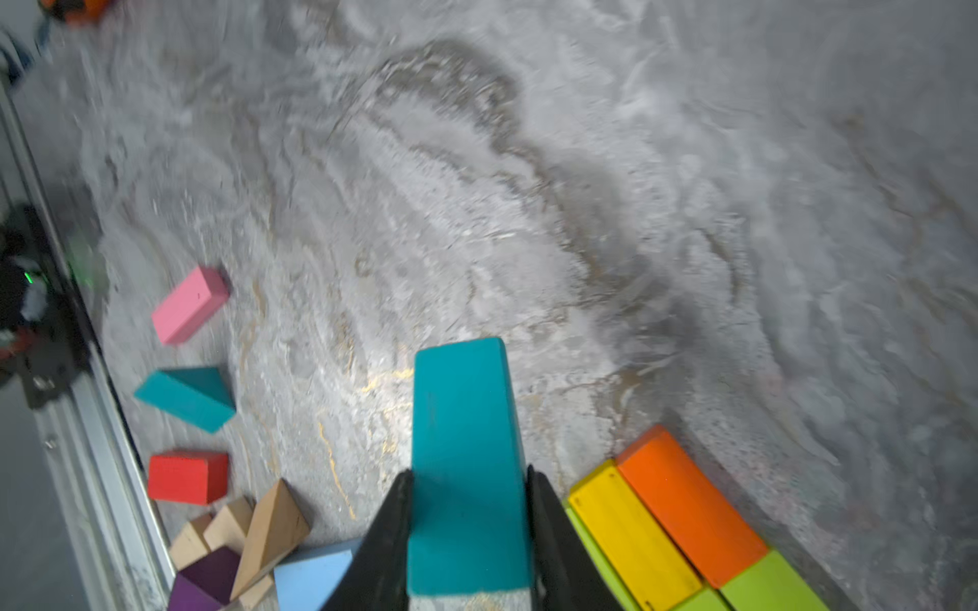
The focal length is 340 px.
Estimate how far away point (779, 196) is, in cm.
17.6
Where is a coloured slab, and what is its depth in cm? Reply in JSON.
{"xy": [769, 586], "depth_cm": 14.8}
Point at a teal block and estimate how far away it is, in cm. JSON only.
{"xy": [470, 529], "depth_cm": 8.0}
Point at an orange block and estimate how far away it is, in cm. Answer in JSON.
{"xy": [701, 520], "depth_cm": 15.7}
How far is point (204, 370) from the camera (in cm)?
25.3
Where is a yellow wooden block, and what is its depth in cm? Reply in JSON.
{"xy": [653, 569], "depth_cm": 16.1}
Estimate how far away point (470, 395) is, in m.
0.10
